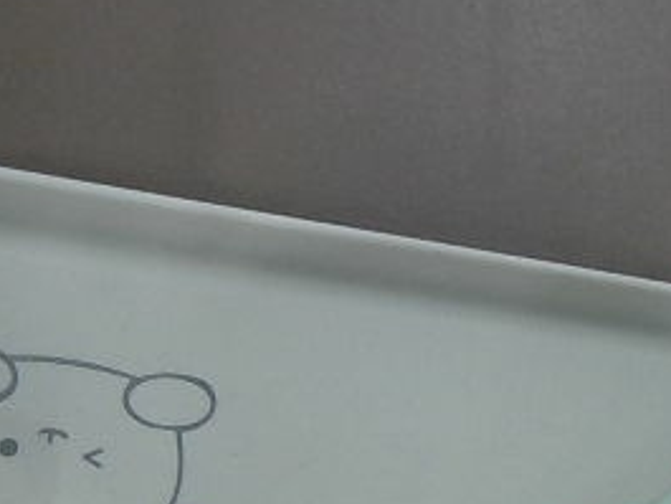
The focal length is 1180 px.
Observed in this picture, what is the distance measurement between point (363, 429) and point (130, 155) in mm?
80

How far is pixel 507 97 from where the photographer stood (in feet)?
0.926

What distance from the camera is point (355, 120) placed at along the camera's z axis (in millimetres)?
275

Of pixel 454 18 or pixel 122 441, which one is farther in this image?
pixel 454 18

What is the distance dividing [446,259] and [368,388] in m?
0.034

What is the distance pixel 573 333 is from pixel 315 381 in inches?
2.43

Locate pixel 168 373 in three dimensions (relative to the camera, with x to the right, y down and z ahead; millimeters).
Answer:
(-36, 26, 254)

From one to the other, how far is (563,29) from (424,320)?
8.2cm

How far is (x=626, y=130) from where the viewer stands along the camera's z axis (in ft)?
0.938

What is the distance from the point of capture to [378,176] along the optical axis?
0.896 feet

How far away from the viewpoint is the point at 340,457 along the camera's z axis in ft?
0.842

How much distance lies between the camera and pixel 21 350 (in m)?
0.250

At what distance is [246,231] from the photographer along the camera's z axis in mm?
258

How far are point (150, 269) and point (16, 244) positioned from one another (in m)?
0.029

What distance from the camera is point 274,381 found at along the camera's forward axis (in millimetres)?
258

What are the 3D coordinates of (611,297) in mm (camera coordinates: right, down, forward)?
(64, 11, 270)

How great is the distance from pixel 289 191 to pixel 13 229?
0.060 meters

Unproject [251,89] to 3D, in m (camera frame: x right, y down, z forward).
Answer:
(-0.019, -0.037, 0.272)

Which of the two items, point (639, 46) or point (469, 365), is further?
point (639, 46)

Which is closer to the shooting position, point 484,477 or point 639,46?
point 484,477

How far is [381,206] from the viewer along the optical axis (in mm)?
272
